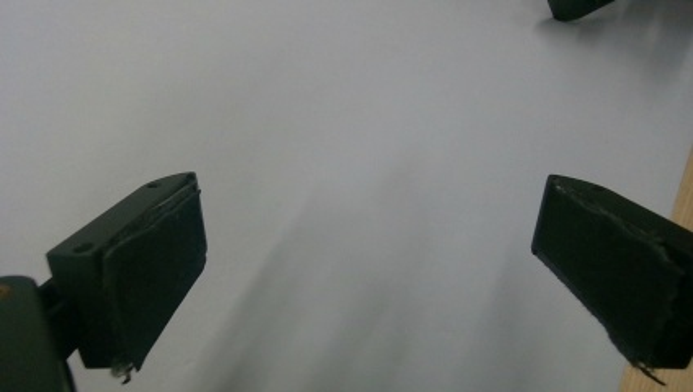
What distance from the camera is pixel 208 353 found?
0.126m

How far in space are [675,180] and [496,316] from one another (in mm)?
117

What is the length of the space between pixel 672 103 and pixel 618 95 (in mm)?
29

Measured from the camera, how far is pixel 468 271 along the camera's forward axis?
14.4 cm

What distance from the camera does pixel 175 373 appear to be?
0.404 ft

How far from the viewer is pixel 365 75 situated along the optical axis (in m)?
0.177

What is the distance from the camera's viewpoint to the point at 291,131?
163 mm

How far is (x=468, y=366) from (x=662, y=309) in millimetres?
83

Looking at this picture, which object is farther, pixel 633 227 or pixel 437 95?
pixel 437 95

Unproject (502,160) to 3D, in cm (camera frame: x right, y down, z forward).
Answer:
(7.4, -1.6, 16.5)

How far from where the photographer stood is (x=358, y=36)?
186 mm

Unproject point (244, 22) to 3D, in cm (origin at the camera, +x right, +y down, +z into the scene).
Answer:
(-5.3, -9.1, 18.5)

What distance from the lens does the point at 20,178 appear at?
14.6 cm

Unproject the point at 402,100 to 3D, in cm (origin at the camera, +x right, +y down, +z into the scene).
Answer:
(2.8, -4.6, 17.3)

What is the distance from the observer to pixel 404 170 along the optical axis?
159 millimetres

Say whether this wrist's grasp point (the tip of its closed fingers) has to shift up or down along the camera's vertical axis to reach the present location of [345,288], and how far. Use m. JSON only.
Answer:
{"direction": "down", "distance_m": 0.030}

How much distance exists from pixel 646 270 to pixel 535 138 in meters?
0.120

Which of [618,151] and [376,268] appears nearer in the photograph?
[376,268]

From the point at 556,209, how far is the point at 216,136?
5.32 inches

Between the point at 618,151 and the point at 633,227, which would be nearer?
the point at 633,227

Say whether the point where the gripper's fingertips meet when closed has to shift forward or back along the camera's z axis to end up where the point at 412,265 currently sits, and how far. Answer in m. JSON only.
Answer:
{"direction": "forward", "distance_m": 0.031}

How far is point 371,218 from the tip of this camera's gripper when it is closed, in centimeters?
3.8

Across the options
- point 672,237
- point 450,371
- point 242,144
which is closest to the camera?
point 672,237

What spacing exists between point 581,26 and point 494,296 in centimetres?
16.6

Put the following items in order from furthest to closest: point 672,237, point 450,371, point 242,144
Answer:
point 242,144 → point 450,371 → point 672,237

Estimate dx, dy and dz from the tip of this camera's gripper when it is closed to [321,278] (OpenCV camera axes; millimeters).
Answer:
(-20, 26, 27)

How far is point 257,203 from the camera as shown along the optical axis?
0.488 feet
